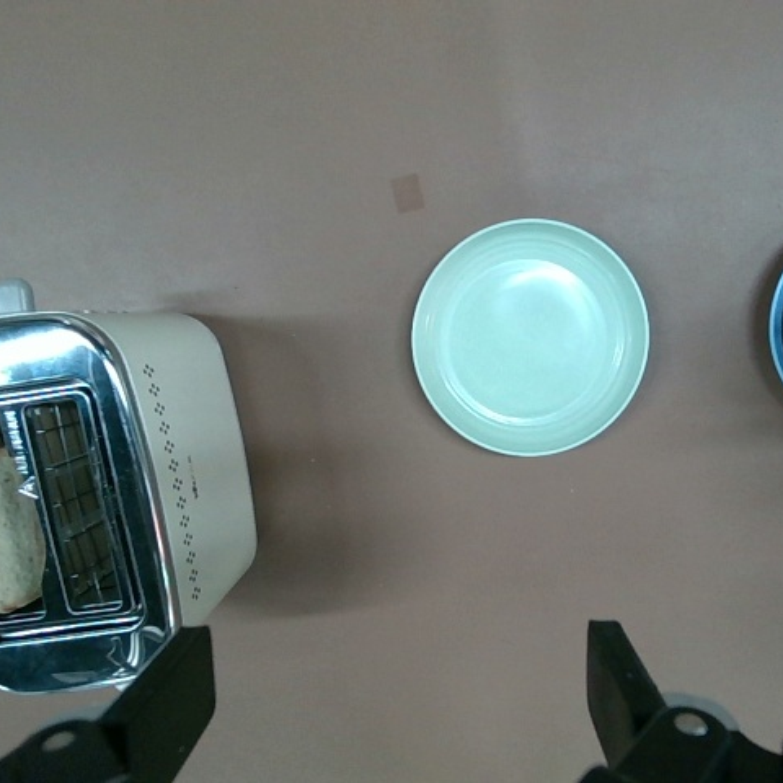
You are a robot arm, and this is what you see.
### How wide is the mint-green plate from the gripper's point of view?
Looks like 19.8 centimeters.

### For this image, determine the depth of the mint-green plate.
54.4 centimeters, roughly.

